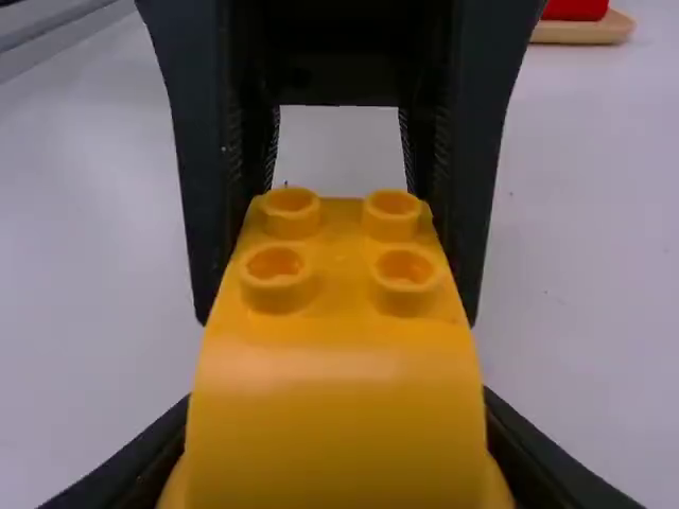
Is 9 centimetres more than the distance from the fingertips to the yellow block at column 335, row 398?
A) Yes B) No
A
